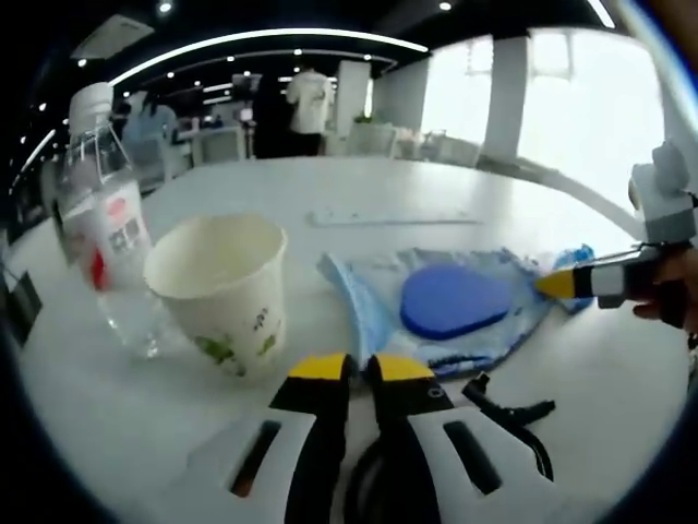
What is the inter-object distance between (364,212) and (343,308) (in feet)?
0.648

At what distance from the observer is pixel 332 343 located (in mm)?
142

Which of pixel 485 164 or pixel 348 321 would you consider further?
pixel 485 164

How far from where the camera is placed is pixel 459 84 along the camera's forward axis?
2580mm

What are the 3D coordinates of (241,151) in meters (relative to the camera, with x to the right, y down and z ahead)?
(-0.970, -0.874, 1.605)

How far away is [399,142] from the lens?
2.758 metres

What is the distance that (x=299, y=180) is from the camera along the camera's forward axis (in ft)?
1.578

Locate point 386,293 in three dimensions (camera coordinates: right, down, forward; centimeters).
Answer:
(2.2, 2.8, 17.6)

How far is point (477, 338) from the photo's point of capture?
0.478 ft

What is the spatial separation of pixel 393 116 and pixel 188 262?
5.597 metres

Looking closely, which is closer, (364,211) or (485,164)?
(364,211)

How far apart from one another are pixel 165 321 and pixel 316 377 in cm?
14.3

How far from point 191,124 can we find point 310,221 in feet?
10.368

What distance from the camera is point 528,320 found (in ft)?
0.502

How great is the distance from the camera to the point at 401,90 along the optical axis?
4.046 m

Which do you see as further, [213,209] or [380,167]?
[380,167]

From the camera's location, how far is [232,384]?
0.106 metres
